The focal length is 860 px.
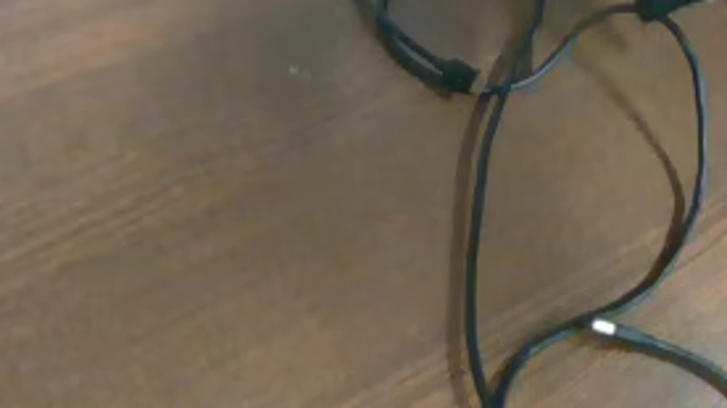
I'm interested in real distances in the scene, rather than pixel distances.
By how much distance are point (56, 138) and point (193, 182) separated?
0.075 meters

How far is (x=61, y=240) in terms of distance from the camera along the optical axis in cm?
43.2

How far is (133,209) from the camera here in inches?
17.70

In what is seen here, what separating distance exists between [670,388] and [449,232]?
0.487 feet

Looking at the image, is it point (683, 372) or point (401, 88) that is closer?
point (683, 372)

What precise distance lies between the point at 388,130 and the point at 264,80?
79mm

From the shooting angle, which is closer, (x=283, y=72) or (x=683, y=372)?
(x=683, y=372)

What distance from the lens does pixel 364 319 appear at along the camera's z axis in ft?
1.463

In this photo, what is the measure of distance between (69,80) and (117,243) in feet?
0.346

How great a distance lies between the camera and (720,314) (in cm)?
49.6

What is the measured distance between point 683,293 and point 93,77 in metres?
0.362

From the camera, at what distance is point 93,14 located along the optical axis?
1.665 ft

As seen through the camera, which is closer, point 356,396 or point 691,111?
point 356,396

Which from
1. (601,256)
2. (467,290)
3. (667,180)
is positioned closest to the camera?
(467,290)

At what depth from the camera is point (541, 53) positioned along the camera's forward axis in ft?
1.884

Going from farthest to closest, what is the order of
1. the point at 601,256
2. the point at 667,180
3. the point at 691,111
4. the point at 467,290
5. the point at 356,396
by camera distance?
the point at 691,111 → the point at 667,180 → the point at 601,256 → the point at 467,290 → the point at 356,396

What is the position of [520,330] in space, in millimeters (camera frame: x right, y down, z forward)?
(85, 68, 462)

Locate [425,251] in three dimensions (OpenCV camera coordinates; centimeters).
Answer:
(3.5, 2.6, 47.4)

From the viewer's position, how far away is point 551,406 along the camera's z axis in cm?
44.3

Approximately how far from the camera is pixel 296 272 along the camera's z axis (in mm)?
451

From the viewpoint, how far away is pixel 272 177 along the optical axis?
0.477m

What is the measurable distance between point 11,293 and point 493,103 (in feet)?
0.977

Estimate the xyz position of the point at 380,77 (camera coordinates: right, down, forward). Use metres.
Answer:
(0.011, -0.079, 0.531)
